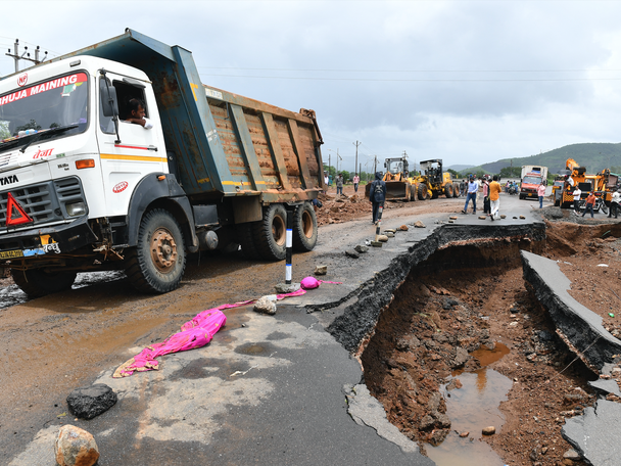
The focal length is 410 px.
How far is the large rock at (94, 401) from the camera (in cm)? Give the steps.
Opposite edges: (68, 407), (117, 395)
Physical size: about 31.1 cm
Size in the image = sqrt((117 - 68)^2 + (407 - 395)^2) = 50 px
Depth = focal length * physical size / size in the image = 410 * 31.1 / 50 = 255.0 cm
